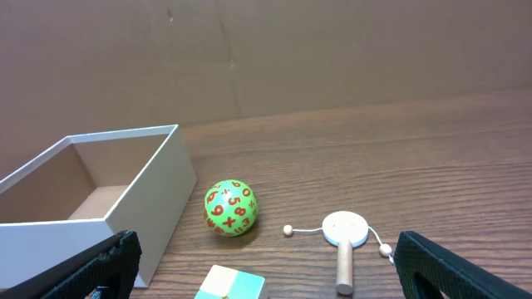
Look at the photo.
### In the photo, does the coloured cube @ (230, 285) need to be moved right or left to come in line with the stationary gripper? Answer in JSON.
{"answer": "right"}

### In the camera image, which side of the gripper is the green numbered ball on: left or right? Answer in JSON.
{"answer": "left"}

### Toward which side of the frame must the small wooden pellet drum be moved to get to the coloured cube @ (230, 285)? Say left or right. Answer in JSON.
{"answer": "left"}

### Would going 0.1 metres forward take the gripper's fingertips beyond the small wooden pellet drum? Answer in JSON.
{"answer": false}

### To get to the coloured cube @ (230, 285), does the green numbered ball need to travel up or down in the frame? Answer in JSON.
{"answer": "down"}

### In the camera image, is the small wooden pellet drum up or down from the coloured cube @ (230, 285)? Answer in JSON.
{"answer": "up"}

